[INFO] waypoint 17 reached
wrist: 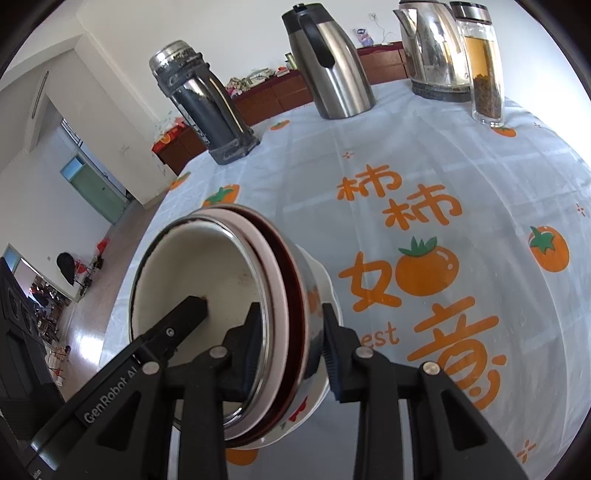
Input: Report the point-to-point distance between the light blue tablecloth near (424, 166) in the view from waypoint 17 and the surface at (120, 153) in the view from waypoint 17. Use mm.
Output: 4027 millimeters
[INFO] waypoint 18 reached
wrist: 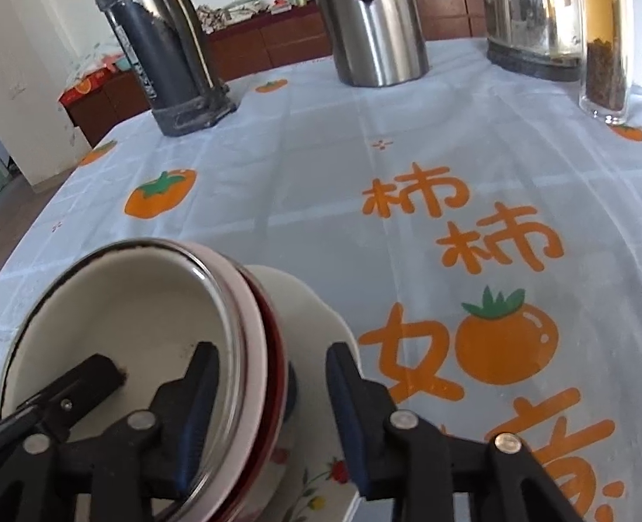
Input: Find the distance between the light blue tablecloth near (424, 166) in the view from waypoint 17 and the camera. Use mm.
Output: 226 millimeters
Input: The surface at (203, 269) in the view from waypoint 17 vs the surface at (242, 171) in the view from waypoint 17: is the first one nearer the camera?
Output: Yes
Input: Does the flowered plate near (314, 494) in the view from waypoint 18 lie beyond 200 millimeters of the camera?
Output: No
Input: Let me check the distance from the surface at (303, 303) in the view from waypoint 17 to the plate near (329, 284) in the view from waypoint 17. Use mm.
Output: 61 millimeters
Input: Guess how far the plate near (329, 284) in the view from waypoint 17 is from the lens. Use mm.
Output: 147 millimeters
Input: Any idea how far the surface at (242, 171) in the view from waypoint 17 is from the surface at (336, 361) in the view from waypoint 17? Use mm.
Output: 421 millimeters
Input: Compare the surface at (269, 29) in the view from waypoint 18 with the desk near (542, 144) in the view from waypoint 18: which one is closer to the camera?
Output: The desk near (542, 144) in the view from waypoint 18
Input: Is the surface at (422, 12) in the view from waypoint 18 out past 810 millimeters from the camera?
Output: Yes
